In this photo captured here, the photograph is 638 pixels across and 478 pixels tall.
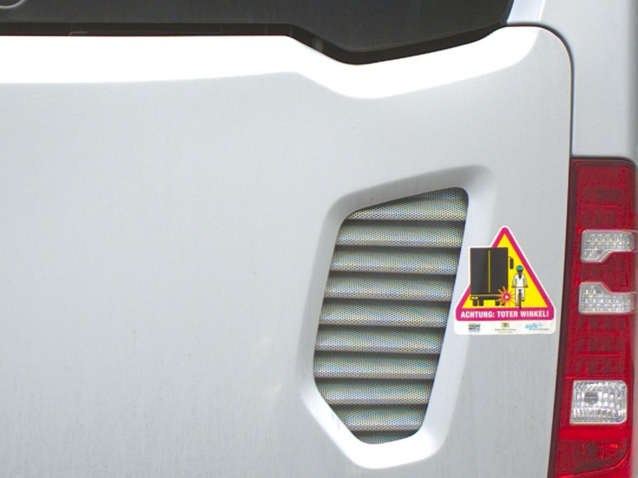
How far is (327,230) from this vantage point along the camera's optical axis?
3797 millimetres

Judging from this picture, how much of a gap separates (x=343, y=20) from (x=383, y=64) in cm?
16

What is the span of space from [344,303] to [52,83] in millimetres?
686

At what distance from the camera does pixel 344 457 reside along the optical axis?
3.82 metres

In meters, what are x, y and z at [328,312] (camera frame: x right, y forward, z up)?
(0.02, 3.86, -0.14)

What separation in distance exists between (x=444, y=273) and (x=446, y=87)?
351 millimetres

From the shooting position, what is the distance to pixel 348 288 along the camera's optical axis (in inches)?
154

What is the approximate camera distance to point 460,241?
388 cm

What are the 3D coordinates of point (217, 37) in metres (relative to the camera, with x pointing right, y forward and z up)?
(-0.19, 3.83, 0.38)

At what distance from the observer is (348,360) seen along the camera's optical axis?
3868mm

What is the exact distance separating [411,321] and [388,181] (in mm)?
366

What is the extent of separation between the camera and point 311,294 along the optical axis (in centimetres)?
380

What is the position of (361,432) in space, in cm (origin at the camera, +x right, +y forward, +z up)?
(8, 389, -37)

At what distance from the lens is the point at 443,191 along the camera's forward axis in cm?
382

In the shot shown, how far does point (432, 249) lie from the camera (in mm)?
3955

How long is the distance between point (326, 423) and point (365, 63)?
2.23 feet

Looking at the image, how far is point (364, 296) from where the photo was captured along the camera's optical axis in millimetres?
3864

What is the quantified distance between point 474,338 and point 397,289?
18 cm
